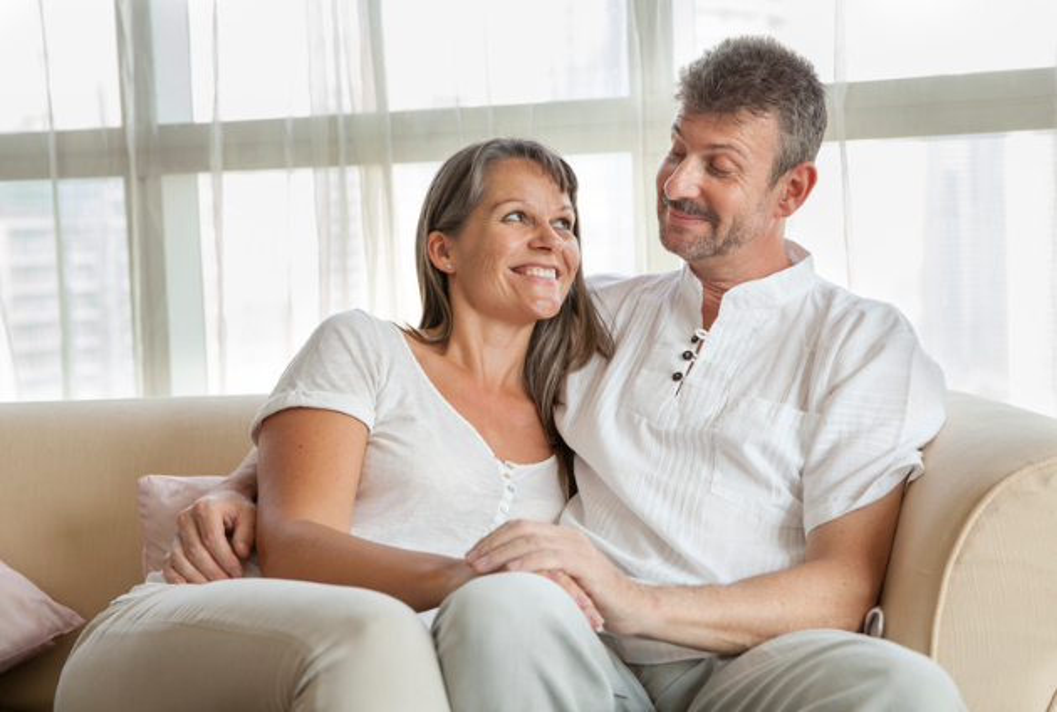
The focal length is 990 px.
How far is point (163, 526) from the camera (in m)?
1.655
